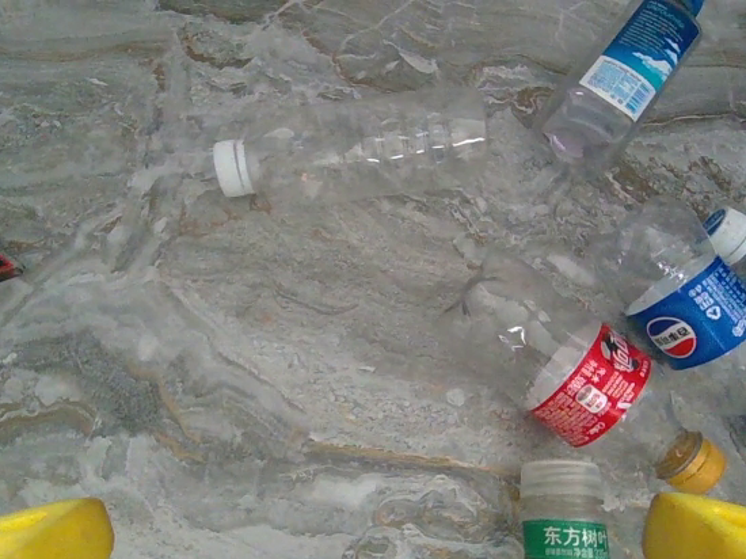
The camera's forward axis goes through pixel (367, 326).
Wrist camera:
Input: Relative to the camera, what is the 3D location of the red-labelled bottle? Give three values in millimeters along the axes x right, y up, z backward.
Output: (101, -25, -253)
